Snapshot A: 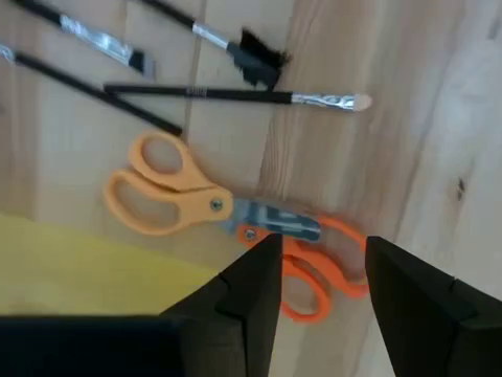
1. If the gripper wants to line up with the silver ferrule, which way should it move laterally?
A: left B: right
B: right
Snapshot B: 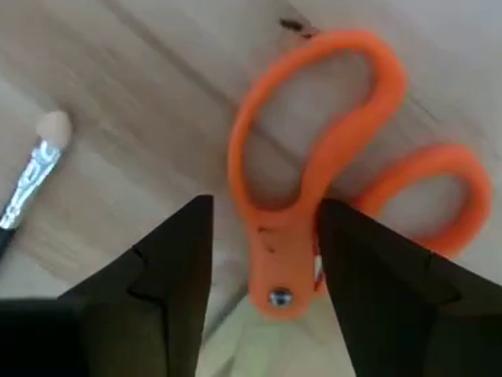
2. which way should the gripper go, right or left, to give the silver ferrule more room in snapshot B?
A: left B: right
B: right
